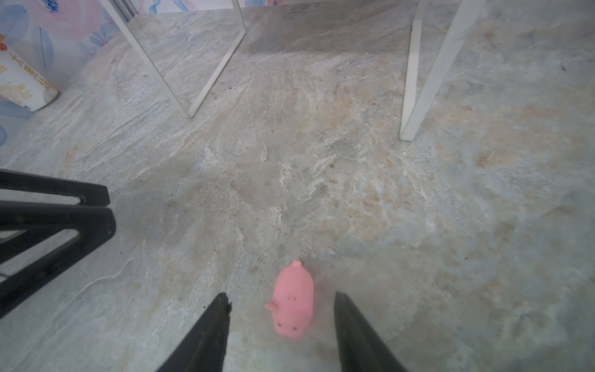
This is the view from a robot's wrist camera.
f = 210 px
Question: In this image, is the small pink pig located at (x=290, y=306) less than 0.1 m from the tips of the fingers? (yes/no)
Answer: Yes.

